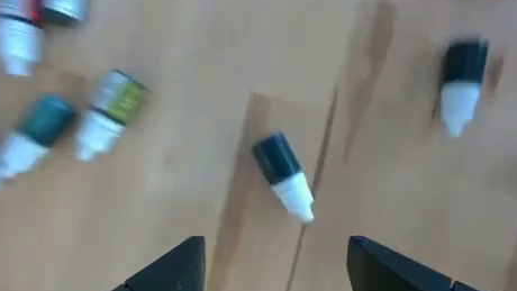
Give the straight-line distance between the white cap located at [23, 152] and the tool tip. 5.8 inches
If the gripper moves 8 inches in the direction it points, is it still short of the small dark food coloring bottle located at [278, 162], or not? No
